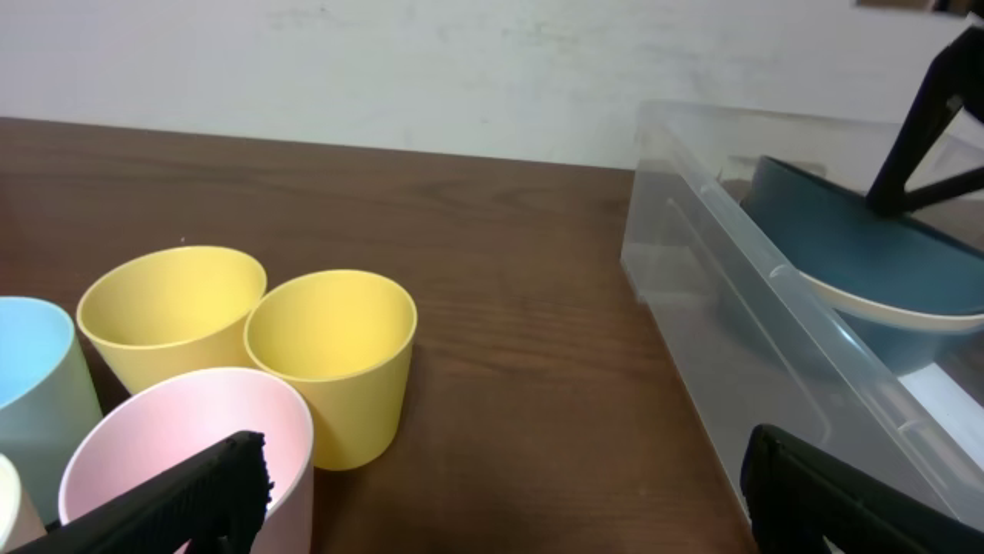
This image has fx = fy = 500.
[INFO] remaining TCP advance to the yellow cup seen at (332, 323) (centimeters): 16.4
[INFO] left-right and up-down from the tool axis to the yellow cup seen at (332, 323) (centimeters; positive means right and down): -8.9, 7.1
